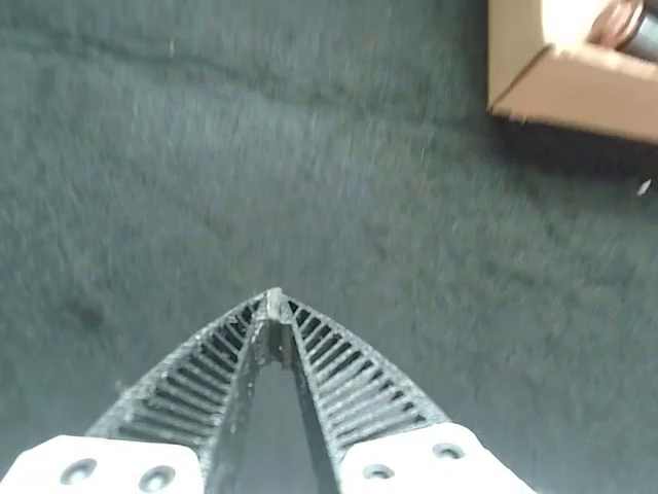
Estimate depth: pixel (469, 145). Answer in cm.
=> 18.5 centimeters
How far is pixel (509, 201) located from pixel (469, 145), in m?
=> 0.027 meters
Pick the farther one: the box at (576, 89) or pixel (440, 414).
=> The box at (576, 89)
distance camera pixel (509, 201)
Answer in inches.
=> 7.1 inches
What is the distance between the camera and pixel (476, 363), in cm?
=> 15.9 centimeters
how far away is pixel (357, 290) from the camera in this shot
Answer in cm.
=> 15.9 centimeters
